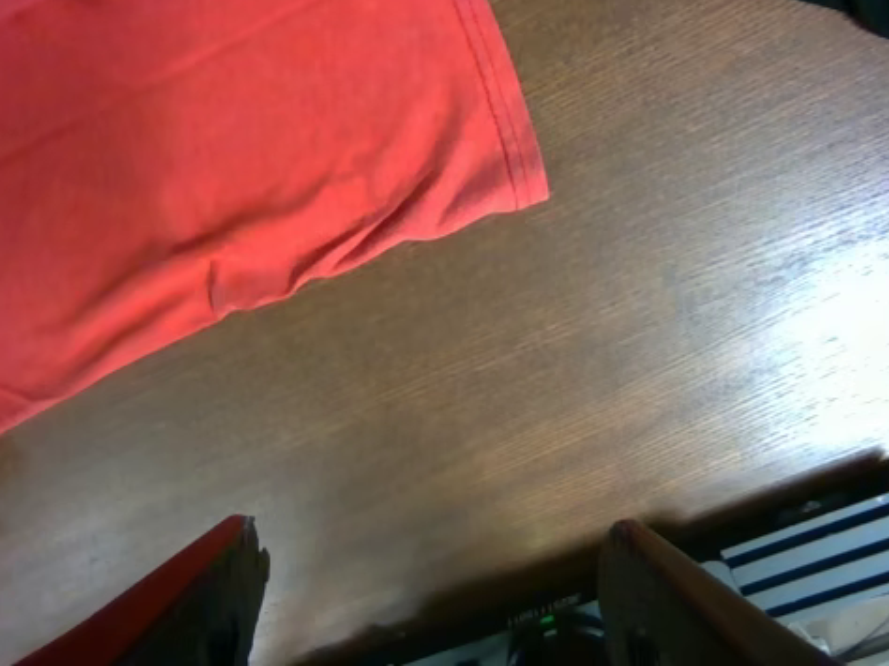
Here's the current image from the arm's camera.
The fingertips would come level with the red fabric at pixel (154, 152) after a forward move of 23.8 centimetres.
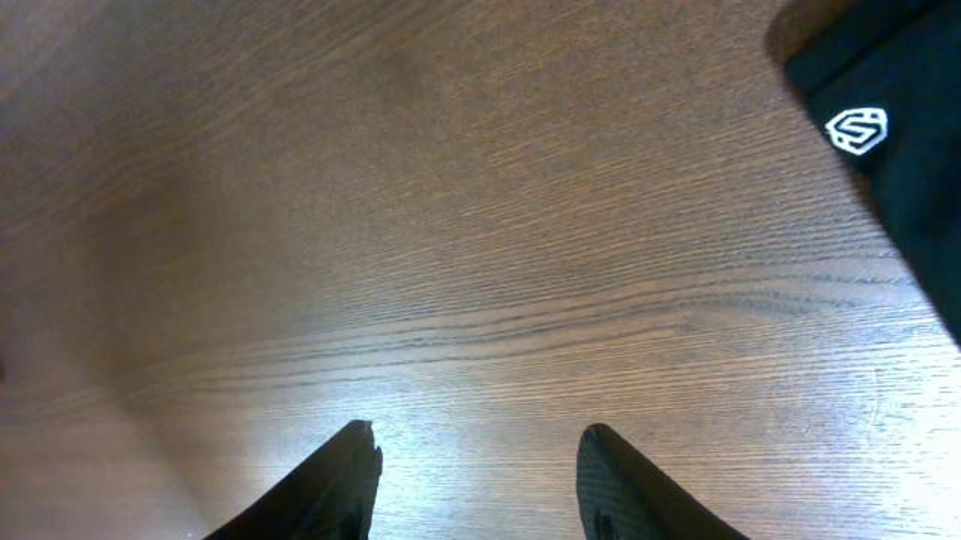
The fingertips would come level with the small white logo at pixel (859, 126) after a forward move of 10.1 centimetres.
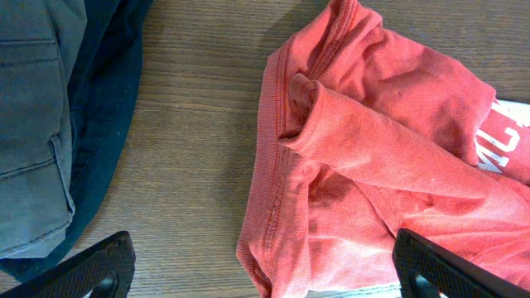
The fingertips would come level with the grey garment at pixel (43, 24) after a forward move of 7.8 centimetres.
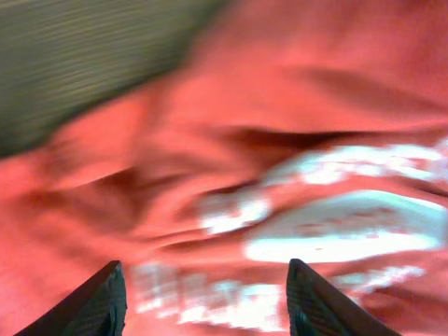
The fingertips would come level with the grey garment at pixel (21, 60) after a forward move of 11.5 centimetres.
